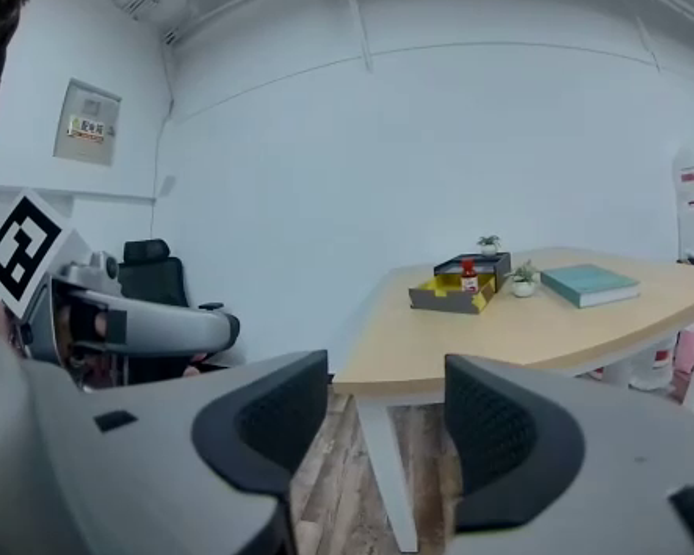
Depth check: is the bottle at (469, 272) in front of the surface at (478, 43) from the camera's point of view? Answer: yep
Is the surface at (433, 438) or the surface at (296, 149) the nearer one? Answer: The surface at (433, 438) is closer to the camera.
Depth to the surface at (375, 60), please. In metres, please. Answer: It's about 1.146 meters away.
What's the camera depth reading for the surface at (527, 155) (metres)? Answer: About 1.028 meters.
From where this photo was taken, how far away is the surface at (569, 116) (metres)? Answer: About 0.876 meters.
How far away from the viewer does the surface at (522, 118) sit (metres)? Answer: 0.981 meters or so.
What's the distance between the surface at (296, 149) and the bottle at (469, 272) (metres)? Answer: My estimate is 1.324 meters.
